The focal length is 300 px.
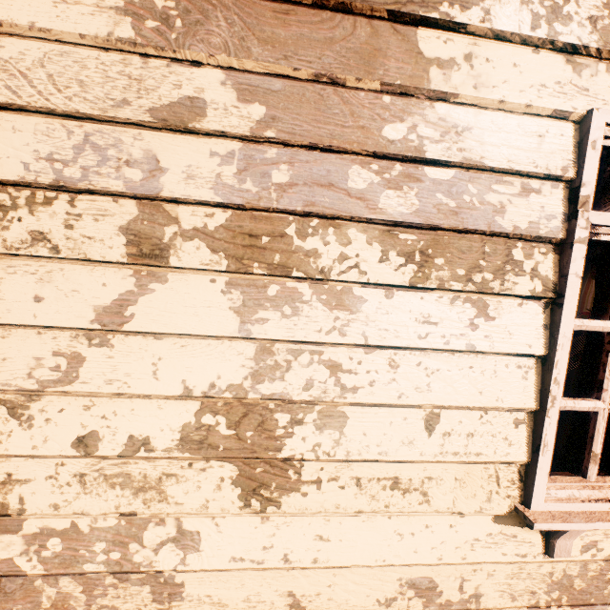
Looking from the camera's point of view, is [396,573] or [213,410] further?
[396,573]

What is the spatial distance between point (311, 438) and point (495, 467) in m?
0.74

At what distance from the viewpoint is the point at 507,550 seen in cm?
122

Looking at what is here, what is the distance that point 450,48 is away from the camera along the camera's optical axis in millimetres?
1005

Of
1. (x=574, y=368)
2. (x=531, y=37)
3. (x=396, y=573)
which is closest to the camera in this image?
(x=531, y=37)

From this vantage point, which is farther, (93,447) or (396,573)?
(396,573)

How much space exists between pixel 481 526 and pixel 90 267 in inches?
67.6

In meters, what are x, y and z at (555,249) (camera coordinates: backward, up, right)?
(-1.12, 0.20, 0.92)

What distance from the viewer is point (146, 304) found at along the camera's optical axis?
3.22ft

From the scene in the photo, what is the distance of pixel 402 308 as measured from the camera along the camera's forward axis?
1078mm

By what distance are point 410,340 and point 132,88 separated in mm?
1192

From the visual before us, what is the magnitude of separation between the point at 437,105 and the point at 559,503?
154 cm

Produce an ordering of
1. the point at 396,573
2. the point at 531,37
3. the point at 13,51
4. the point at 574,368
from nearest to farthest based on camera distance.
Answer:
the point at 13,51, the point at 531,37, the point at 396,573, the point at 574,368

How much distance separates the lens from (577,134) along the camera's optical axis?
1081 mm

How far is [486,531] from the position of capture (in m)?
1.21

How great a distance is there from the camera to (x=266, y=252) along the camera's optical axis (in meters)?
1.00

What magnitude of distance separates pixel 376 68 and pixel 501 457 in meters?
1.45

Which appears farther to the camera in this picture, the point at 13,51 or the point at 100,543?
the point at 100,543

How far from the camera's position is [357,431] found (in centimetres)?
110

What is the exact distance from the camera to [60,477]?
1014 millimetres

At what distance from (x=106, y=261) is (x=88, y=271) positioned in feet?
0.24

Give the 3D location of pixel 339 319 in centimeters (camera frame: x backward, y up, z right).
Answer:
(-105, -5, 12)

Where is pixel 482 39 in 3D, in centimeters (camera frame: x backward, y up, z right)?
(-102, 89, 59)
